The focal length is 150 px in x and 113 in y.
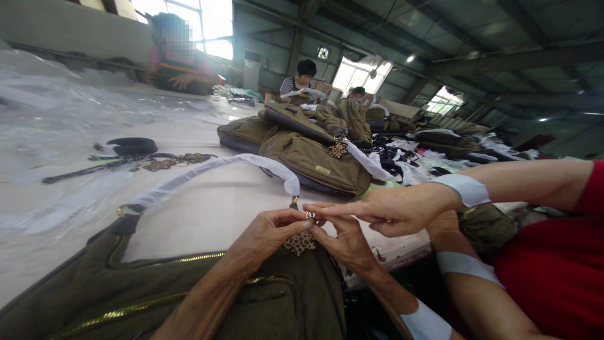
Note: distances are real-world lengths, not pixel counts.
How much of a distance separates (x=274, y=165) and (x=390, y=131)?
1.443 metres

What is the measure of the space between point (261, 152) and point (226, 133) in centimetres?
19.0

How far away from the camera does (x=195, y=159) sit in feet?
1.421

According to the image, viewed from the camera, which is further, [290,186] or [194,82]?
[194,82]

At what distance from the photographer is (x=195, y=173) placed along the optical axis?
31.5 cm

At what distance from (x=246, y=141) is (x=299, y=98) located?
130.2cm

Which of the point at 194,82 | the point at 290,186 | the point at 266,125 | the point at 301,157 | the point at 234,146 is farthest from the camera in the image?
the point at 194,82

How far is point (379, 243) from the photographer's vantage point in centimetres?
32.3

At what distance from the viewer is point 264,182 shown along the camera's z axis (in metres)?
0.415

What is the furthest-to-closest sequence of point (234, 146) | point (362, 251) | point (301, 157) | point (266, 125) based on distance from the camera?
point (266, 125) → point (234, 146) → point (301, 157) → point (362, 251)

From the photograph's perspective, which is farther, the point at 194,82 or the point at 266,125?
the point at 194,82

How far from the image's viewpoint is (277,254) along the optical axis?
0.725 ft

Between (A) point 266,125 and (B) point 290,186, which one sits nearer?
(B) point 290,186

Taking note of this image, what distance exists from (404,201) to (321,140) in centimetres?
29.8

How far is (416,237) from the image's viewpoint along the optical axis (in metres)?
0.352

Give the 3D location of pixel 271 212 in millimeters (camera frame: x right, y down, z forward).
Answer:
(-46, 85, 216)

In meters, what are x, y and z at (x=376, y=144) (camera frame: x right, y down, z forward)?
(0.400, -0.177, 0.798)

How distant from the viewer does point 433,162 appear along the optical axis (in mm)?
855

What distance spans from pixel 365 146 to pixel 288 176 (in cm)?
31.9

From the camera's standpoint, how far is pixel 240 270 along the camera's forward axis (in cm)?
15.8

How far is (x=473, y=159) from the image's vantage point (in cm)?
97.2

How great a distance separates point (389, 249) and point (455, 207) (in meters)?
0.197

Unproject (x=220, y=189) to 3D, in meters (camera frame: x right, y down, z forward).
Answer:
(-0.205, 0.069, 0.365)
